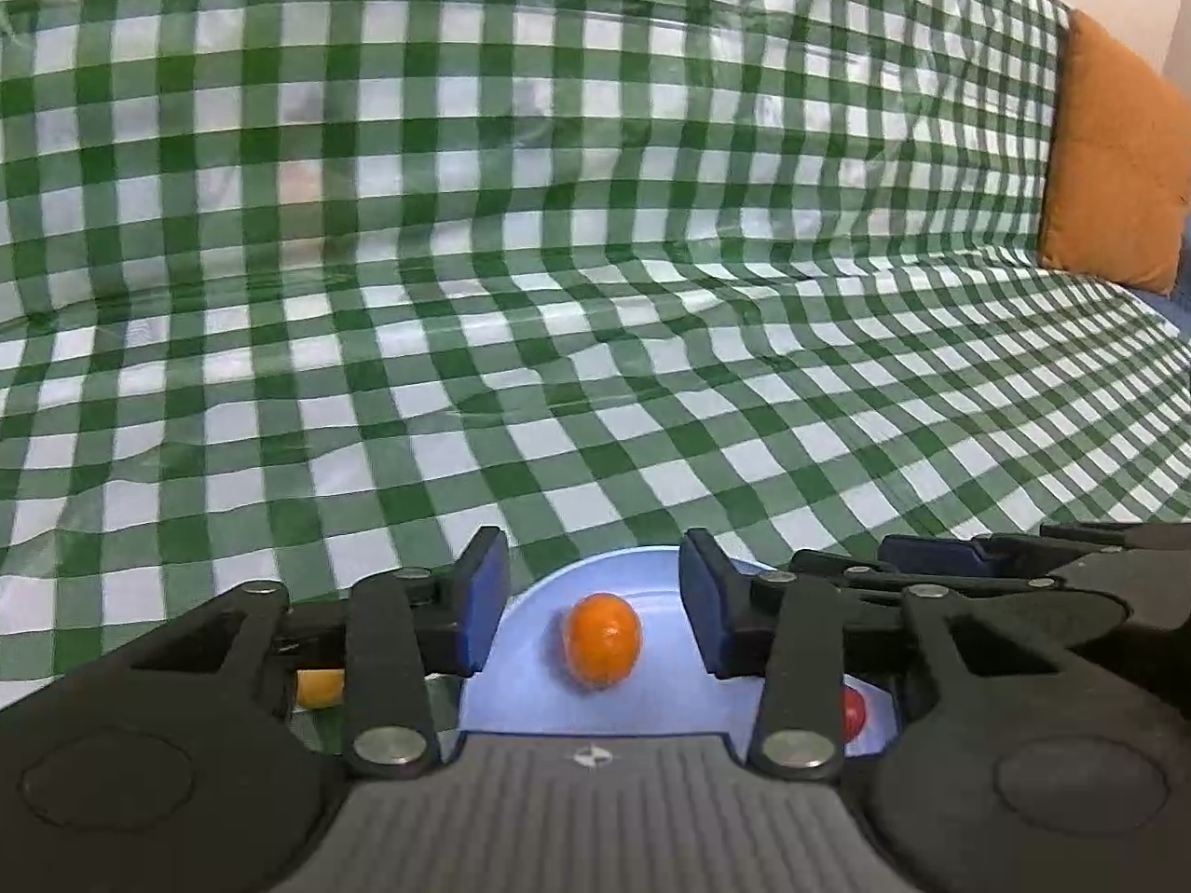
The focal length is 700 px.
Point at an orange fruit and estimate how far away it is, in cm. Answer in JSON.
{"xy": [604, 627], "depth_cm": 29.0}
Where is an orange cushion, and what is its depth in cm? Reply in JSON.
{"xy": [1120, 163], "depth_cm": 89.1}
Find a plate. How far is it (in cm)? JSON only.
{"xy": [515, 685], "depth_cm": 27.8}
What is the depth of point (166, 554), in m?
0.297
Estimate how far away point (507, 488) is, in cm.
38.8
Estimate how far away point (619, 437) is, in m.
0.442
